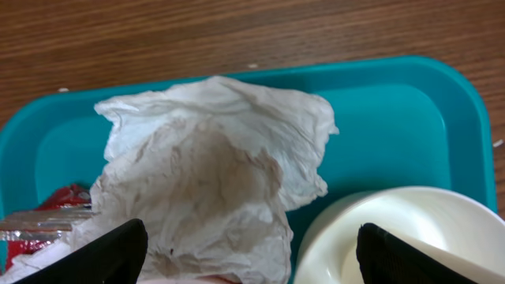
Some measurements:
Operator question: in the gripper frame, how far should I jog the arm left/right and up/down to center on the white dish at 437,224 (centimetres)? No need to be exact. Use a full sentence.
In the gripper frame, pointing the fingers straight at the white dish at 437,224 calls for a shift of 11 cm right and 3 cm down.
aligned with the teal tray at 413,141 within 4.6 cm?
no
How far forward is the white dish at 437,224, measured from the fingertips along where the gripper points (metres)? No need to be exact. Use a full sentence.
The white dish at 437,224 lies ahead of the gripper tips, along the gripper axis, by 0.04 m.
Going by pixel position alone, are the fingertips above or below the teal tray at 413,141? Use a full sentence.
The fingertips appear below the teal tray at 413,141 in the photo.
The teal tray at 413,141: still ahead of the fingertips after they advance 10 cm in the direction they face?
no
